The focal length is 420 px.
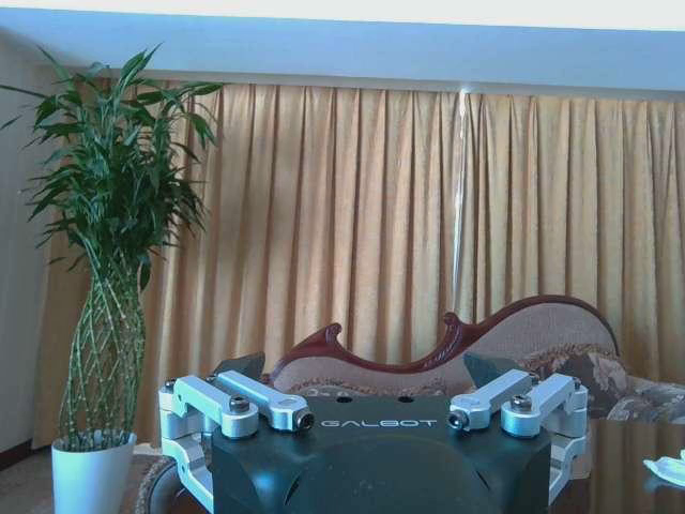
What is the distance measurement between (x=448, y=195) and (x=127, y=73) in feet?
5.946

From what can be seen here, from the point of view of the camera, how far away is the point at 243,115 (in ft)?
8.671

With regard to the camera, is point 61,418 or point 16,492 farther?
point 16,492

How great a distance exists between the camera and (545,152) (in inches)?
104.47

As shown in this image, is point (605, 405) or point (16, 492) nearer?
point (605, 405)

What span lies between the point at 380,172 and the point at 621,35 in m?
1.339

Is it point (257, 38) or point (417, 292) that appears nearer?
point (257, 38)

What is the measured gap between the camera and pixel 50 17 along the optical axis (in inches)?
76.72

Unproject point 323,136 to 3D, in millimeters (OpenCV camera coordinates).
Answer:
(-131, -790, 2636)

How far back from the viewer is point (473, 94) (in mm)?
2661

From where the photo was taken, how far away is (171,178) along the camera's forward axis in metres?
1.962

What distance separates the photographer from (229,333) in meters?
2.561

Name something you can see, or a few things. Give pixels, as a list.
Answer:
- wad (670, 470)

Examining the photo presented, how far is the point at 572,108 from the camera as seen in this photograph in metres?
2.668

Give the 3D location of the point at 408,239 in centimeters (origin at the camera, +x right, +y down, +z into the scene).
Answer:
(39.0, -14.2, 258.1)

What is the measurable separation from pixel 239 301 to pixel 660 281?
2.589m

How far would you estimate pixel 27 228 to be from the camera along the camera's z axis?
93.90 inches

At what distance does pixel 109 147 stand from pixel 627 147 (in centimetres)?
295.1
